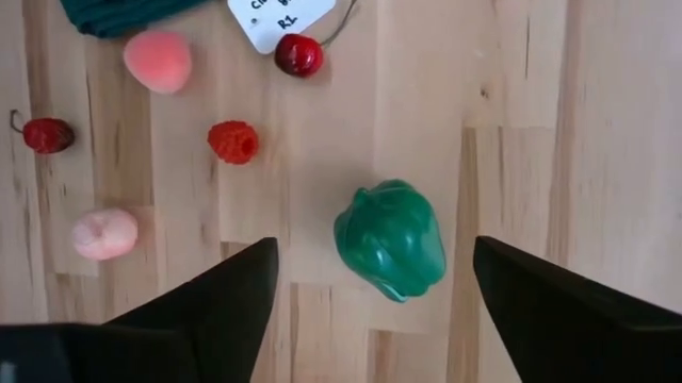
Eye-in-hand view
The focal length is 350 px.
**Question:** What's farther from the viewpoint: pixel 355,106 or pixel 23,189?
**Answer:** pixel 23,189

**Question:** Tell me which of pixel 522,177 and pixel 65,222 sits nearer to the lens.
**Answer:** pixel 522,177

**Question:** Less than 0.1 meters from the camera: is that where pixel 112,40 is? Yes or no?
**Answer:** no

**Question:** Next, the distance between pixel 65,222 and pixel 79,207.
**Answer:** 0.016 meters

